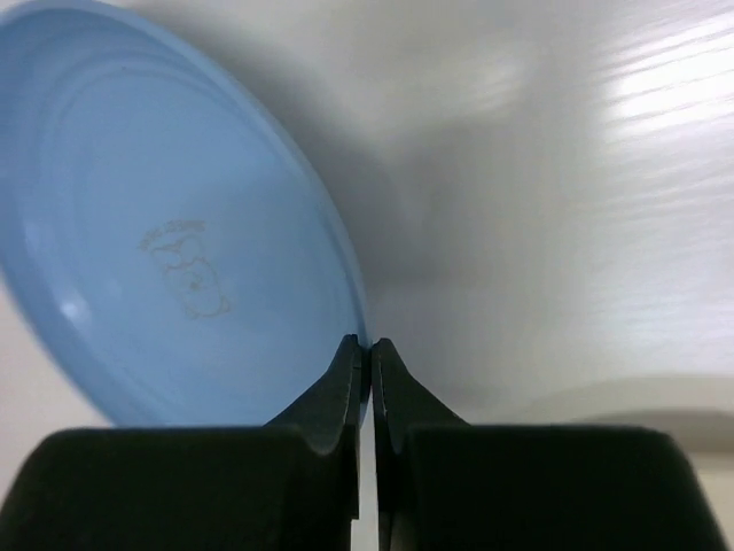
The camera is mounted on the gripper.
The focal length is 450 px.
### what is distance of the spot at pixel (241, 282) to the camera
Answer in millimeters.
184

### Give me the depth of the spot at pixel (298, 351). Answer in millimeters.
184

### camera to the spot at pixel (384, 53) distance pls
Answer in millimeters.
146

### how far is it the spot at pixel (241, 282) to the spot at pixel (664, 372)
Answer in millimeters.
162

